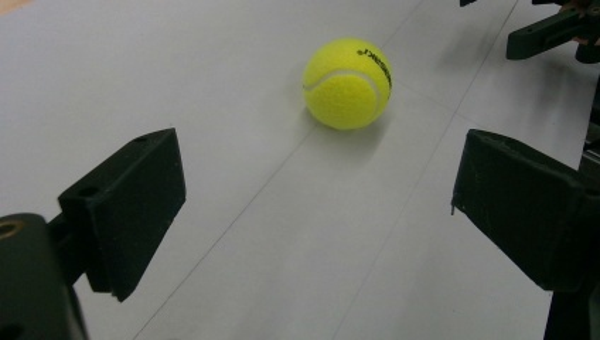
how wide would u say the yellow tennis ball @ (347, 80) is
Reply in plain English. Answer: To fit around the yellow tennis ball @ (347, 80), the fingers should spread 6.2 centimetres.
